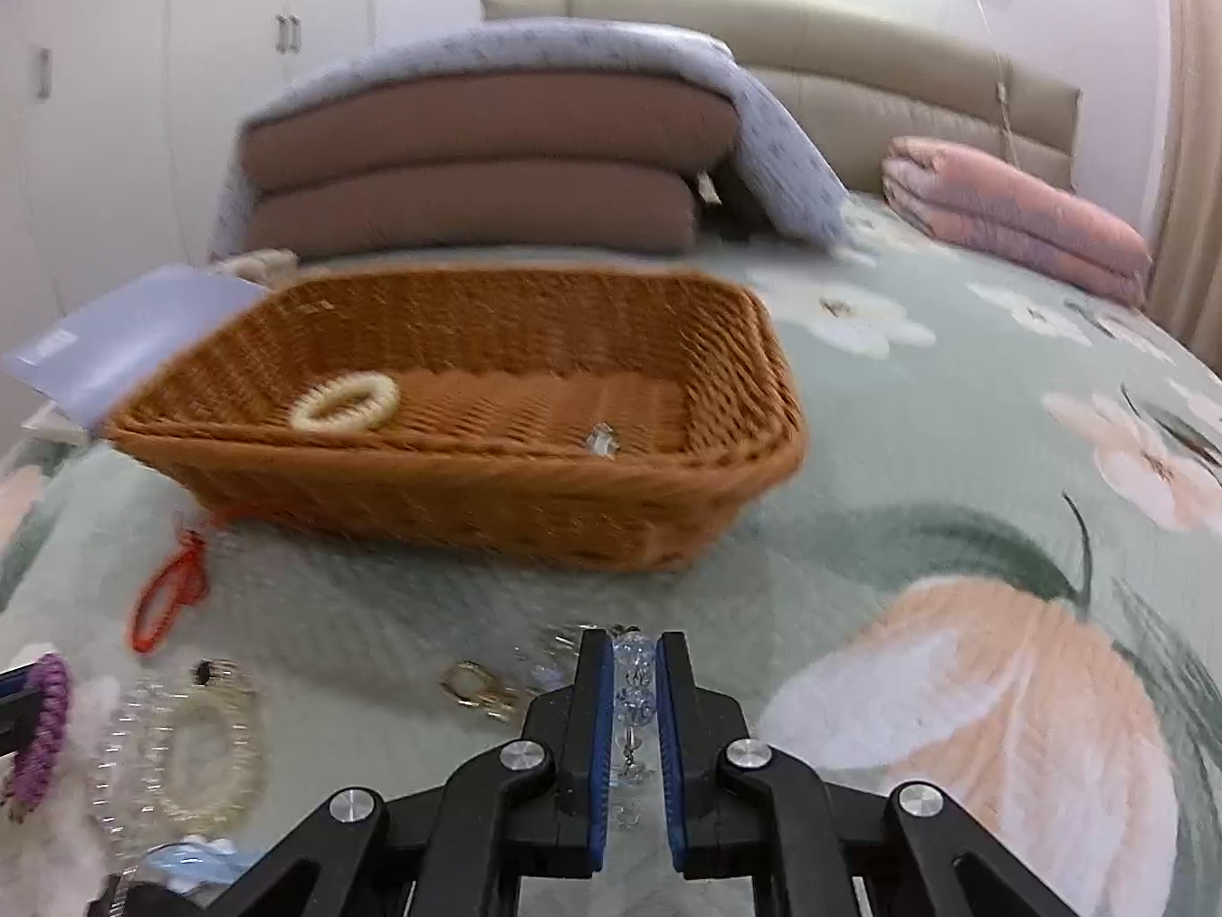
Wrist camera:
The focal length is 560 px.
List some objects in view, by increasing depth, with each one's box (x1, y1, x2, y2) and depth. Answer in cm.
red string bracelet: [128, 525, 209, 655], 17.0 cm
cream beaded bracelet: [288, 371, 400, 434], 25.2 cm
brown wicker basket: [104, 267, 807, 570], 26.5 cm
folded brown quilt: [241, 71, 739, 194], 49.9 cm
folded brown quilt: [243, 160, 697, 259], 54.0 cm
folded pink blanket: [883, 138, 1151, 306], 85.4 cm

